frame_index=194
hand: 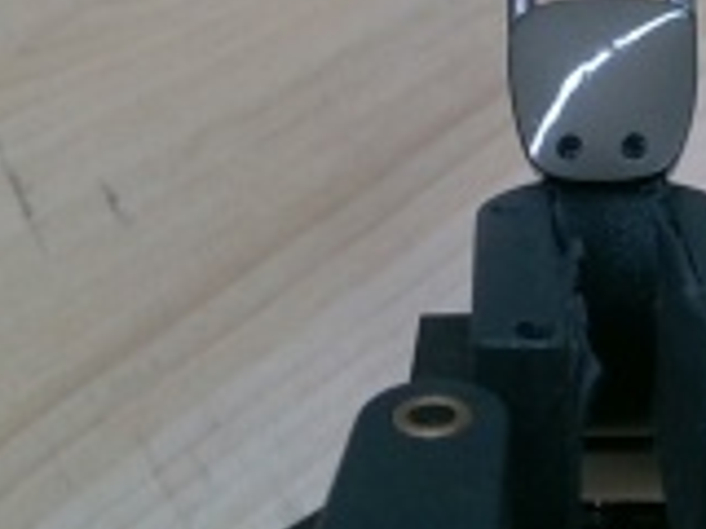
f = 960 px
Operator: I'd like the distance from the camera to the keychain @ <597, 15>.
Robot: 4.2 inches.
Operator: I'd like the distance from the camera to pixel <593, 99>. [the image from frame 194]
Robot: 4.2 inches.
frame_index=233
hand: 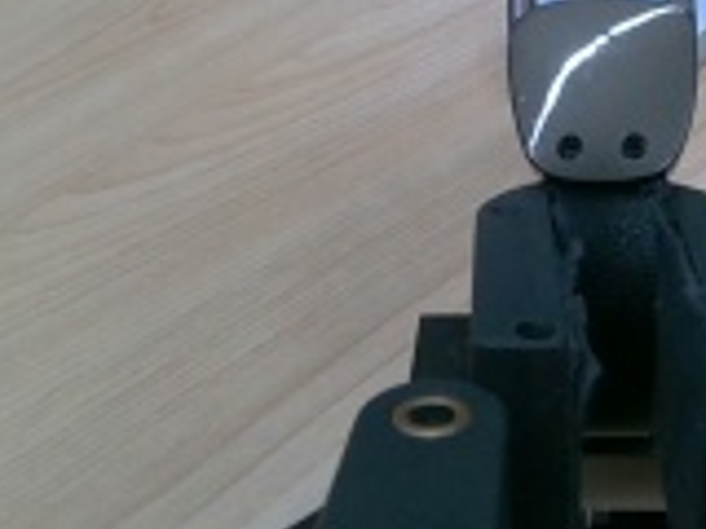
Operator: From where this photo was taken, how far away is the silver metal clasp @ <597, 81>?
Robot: 4.1 inches.
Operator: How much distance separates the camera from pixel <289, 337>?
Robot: 10.7 inches.
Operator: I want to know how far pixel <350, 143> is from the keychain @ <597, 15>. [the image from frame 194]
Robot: 6.0 inches.
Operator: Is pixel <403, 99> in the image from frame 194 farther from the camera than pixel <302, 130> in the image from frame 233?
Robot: No.
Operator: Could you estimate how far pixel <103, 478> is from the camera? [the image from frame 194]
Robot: 9.2 inches.
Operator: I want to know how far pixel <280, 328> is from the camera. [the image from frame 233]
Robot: 10.8 inches.
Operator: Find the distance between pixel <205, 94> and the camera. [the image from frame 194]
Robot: 10.8 inches.
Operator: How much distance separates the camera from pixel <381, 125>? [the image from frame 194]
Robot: 10.1 inches.
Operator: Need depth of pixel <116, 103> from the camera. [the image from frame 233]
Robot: 12.9 inches.
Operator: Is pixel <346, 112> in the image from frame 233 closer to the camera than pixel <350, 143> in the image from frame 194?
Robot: No.
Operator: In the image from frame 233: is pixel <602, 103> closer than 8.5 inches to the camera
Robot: Yes.
